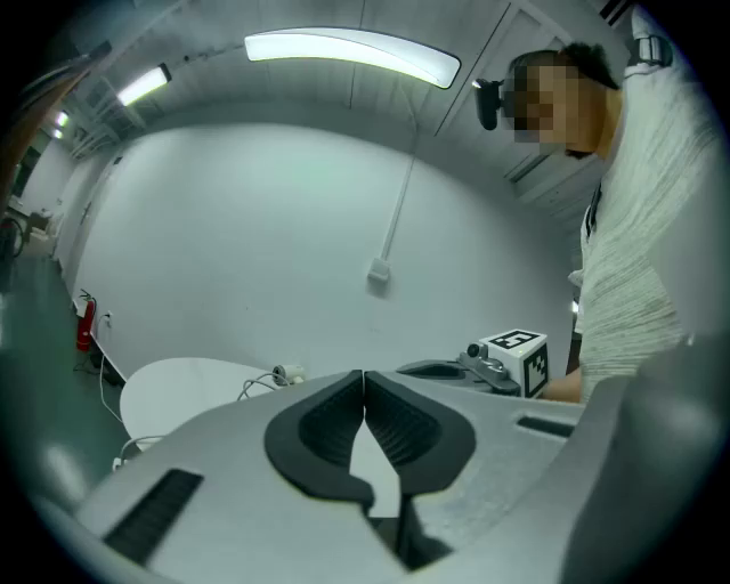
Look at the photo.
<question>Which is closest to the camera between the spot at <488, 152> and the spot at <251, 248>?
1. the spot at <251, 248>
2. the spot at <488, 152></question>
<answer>1</answer>
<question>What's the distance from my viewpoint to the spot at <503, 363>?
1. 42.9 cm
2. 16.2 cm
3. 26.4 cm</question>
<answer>2</answer>
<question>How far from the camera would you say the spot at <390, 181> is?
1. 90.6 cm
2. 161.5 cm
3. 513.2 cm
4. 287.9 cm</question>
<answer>1</answer>
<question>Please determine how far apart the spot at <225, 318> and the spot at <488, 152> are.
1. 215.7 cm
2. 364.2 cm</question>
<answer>1</answer>
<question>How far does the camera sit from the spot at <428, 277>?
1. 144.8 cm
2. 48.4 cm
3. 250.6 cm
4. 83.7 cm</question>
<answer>4</answer>
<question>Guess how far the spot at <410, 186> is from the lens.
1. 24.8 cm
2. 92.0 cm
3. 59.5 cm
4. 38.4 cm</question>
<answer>2</answer>
